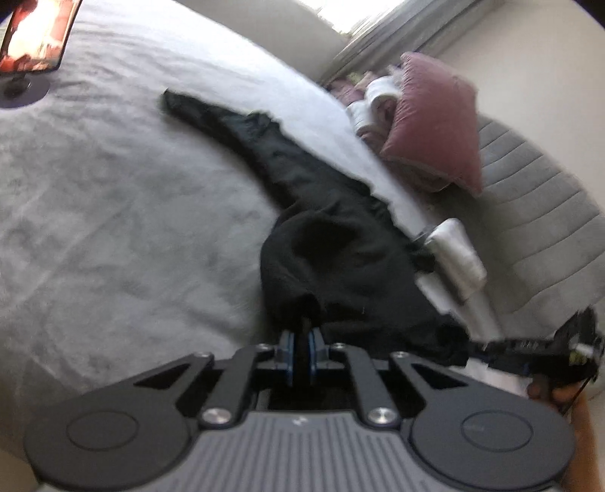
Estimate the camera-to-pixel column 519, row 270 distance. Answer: 77 cm
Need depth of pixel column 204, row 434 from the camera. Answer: 5 cm
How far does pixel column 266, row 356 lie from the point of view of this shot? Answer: 10 cm
